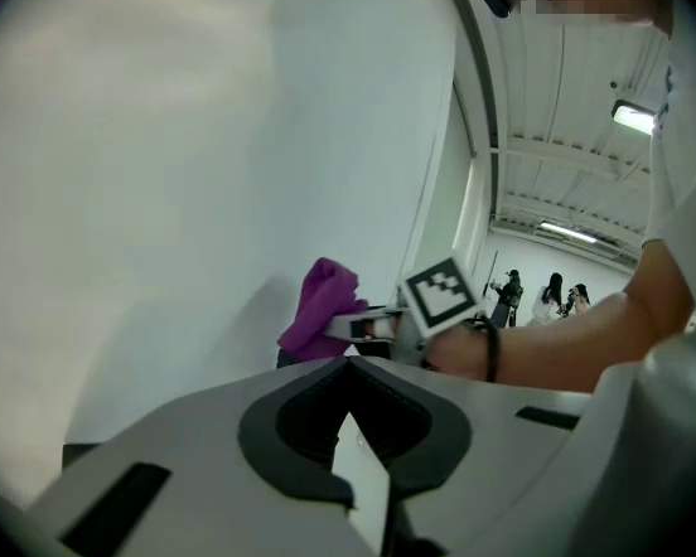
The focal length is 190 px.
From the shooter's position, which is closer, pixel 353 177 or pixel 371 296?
pixel 353 177

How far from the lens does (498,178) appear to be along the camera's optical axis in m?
2.514

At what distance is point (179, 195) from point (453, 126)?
203.3cm

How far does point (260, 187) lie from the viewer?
21.8 centimetres

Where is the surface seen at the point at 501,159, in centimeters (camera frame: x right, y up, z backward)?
(222.1, 167.9, -199.6)

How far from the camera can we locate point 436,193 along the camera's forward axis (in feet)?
4.376

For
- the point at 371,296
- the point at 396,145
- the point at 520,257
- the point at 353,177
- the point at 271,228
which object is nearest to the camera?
the point at 271,228

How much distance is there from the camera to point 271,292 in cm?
28.5

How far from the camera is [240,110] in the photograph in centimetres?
15.8

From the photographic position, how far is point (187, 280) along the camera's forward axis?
0.613 ft

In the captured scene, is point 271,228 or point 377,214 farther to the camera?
point 377,214

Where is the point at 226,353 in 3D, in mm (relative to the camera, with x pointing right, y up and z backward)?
(-184, -117, -253)

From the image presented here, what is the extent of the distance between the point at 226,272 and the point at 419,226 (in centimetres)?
58.8

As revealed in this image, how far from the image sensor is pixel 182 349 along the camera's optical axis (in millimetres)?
200

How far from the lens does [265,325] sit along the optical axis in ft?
0.964

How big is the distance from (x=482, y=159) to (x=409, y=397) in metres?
3.051

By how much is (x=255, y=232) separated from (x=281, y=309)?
5.38 inches

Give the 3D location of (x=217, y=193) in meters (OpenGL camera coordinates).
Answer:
(-0.152, 0.097, -0.182)

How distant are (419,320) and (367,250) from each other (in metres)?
0.299

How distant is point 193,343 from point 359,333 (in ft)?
0.731

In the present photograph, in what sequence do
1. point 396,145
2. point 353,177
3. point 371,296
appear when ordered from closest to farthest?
point 353,177 < point 396,145 < point 371,296

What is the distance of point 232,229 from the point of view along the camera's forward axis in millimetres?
211

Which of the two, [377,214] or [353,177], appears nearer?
[353,177]
